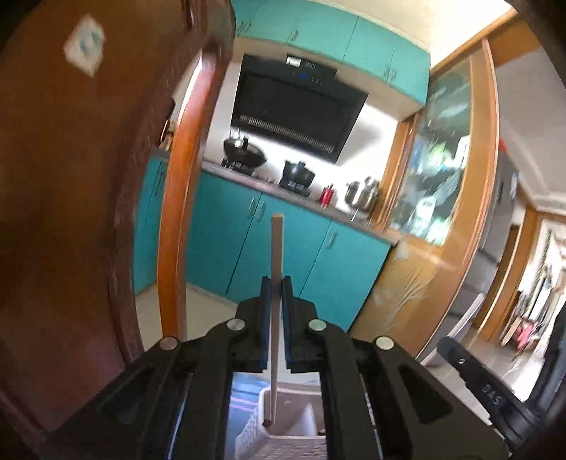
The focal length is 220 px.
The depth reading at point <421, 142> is one hundred twenty-two centimetres.
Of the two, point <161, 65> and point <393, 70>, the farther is point <393, 70>.
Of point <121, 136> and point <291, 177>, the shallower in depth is point <121, 136>.
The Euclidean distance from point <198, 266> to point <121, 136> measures one hundred twenty-nine centimetres.
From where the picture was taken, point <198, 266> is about one hundred thirty centimetres away.
